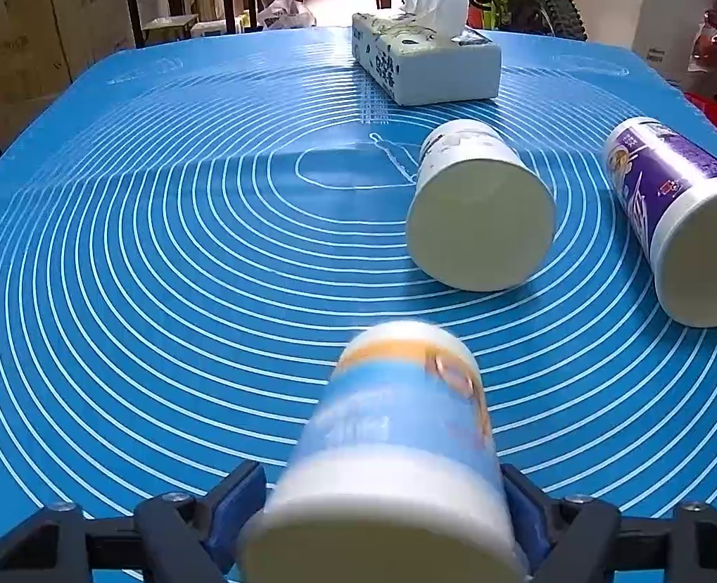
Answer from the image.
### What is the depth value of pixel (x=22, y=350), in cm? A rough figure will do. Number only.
22

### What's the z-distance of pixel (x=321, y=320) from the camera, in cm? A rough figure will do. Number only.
23

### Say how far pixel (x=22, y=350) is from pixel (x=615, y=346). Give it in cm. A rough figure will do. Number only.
29

